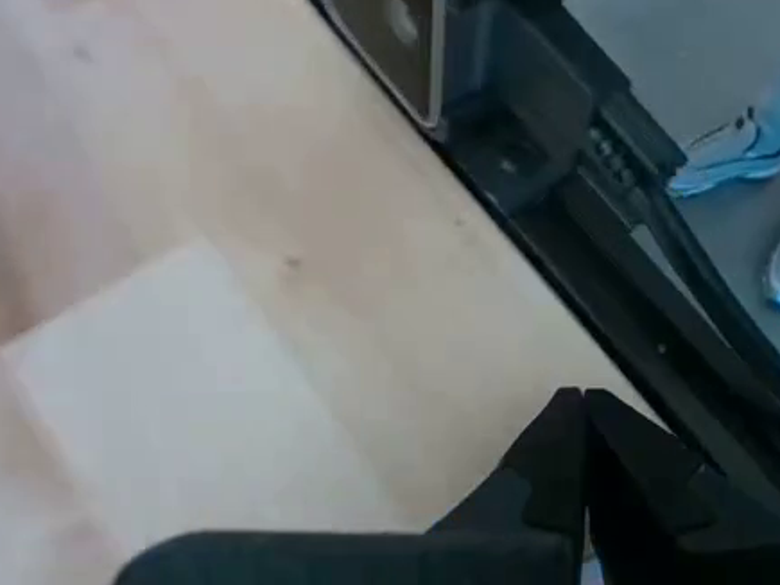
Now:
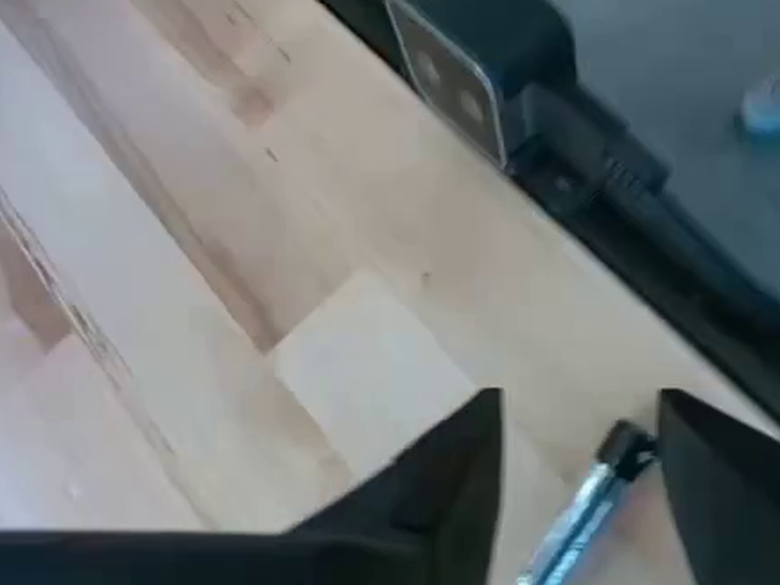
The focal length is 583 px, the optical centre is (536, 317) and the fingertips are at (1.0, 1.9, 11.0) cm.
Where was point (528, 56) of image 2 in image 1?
out of view
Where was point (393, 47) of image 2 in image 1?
out of view
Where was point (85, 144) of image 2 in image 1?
out of view
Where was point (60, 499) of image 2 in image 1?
out of view
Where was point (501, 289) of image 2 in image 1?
[396, 297]
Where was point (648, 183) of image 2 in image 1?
[645, 175]
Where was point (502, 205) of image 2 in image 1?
[418, 184]
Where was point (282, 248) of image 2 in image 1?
[68, 190]
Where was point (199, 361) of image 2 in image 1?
out of view
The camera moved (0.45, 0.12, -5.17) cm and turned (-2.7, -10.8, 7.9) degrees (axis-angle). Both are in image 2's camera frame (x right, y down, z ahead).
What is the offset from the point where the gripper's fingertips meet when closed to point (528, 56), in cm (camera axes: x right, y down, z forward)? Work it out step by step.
Match in image 1: out of view, so can't triangulate
Depth by eye ≈ 13.6 cm
Right of the camera = (x − centre x) × depth ÷ focal length = (528 − 536) × 13.6 ÷ 583 = -0.2 cm
Down from the camera = (y − centre y) × depth ÷ focal length = (56 − 317) × 13.6 ÷ 583 = -6.1 cm
Offset = (right, down, depth) − fingertips = (-0.2, -6.1, 13.6) − (1.0, 1.9, 11.0) = (-1.2, -8.0, 2.6) cm
If I closed now, would that point be between the fingertips? no
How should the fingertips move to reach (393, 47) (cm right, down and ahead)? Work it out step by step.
Match in image 1: out of view, so can't triangulate
Depth by eye ≈ 20.3 cm
Right of the camera = (x − centre x) × depth ÷ focal length = (393 − 536) × 20.3 ÷ 583 = -5.0 cm
Down from the camera = (y − centre y) × depth ÷ focal length = (47 − 317) × 20.3 ÷ 583 = -9.4 cm
Offset = (right, down, depth) − fingertips = (-5.0, -9.4, 20.3) − (1.0, 1.9, 11.0) = (-6.0, -11.3, 9.3) cm
If I closed now, would that point be between the fingertips? no
